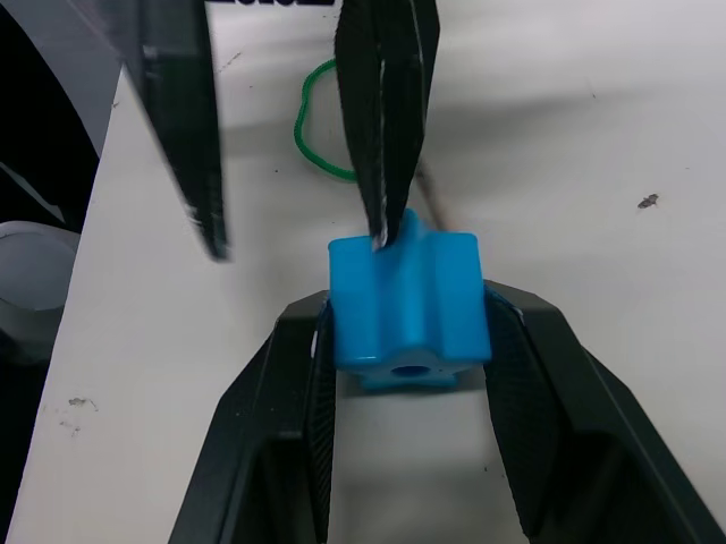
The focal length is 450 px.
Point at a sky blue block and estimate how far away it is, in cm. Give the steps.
Location: (408, 299)
Edge pixels: (331, 304), (484, 291)
Size in pixels = sqrt((484 - 331)^2 + (304 - 291)^2) = 154 px
Physical size: about 2.9 cm
Distance = focal length * physical size / size in pixels = 450 * 2.9 / 154 = 8.5 cm
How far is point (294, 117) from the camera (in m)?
0.138
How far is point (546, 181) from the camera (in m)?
0.118
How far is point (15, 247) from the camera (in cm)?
22.7
